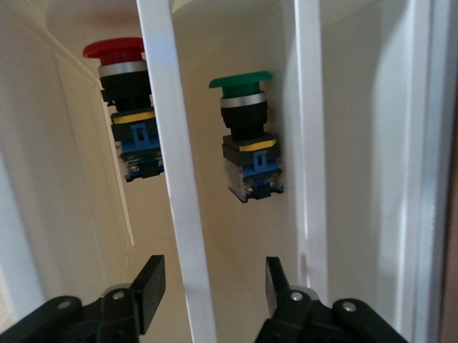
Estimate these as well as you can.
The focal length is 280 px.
1. L/R offset to the green-capped button located at (244,85) from the tips?
1.8 cm to the right.
2. gripper-frame offset to the red-capped button located at (118,50)?
The red-capped button located at (118,50) is 5.0 cm to the left, 13.0 cm up and 0.5 cm back.
3. Distance the end effector must still advance to draw even with the green-capped button located at (244,85)?
That'd be 0.7 cm.
4. In the camera on the hand, the green-capped button located at (244,85) is how much up or down from the gripper center line?
11.4 cm up.
